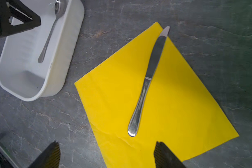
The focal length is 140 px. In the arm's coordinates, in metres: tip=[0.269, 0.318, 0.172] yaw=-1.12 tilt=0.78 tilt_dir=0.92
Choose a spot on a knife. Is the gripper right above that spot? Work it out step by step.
Knife: pixel (148, 78)
Spot straight below the gripper: (143, 122)
Error right in the picture ~ 0.012 m
Error up in the picture ~ 0.069 m
Picture right, in the arm's axes = (cos(yaw), sin(yaw)) = (cos(-1.12), sin(-1.12)) = (0.436, -0.900)
Picture up, in the arm's axes = (-sin(yaw), cos(yaw)) = (0.900, 0.436)
Move = error right * picture right + error up * picture up = 0.012 * (0.436, -0.900) + 0.069 * (0.900, 0.436) = (0.067, 0.019) m
New position = tip + move = (0.269, 0.318) + (0.067, 0.019) = (0.336, 0.337) m
Length of the move = sqrt(0.067**2 + 0.019**2) = 0.070 m
Lined up (within 0.02 m)? 0.070 >= 0.02, so no
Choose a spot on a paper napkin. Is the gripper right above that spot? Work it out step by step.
Paper napkin: pixel (185, 102)
Spot straight below the gripper: (143, 122)
Error right in the picture ~ 0.065 m
Error up in the picture ~ 0.031 m
Picture right, in the arm's axes = (cos(yaw), sin(yaw)) = (cos(-1.12), sin(-1.12)) = (0.436, -0.900)
Picture up, in the arm's axes = (-sin(yaw), cos(yaw)) = (0.900, 0.436)
Move = error right * picture right + error up * picture up = 0.065 * (0.436, -0.900) + 0.031 * (0.900, 0.436) = (0.056, -0.045) m
New position = tip + move = (0.269, 0.318) + (0.056, -0.045) = (0.325, 0.273) m
Length of the move = sqrt(0.056**2 + (-0.045)**2) = 0.072 m
Lined up (within 0.02 m)? 0.072 >= 0.02, so no
